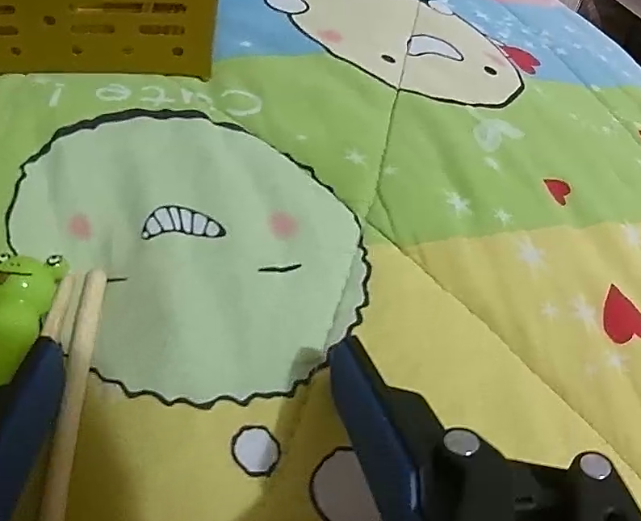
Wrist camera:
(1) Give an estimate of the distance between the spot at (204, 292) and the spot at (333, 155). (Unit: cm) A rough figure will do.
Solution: 8 centimetres
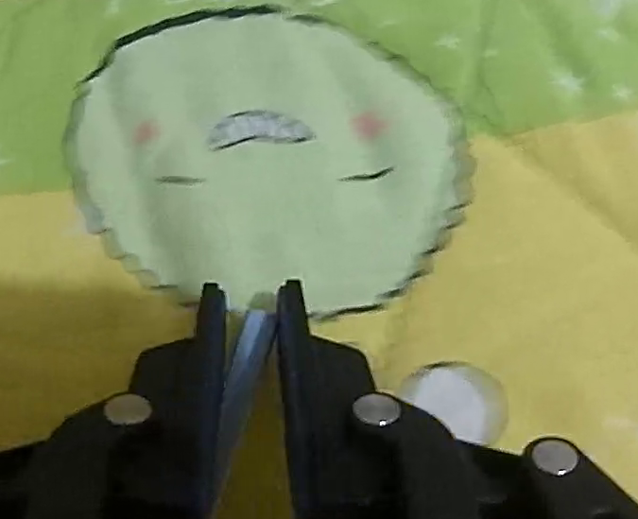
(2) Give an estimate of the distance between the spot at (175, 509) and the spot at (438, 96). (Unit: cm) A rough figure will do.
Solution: 14 centimetres
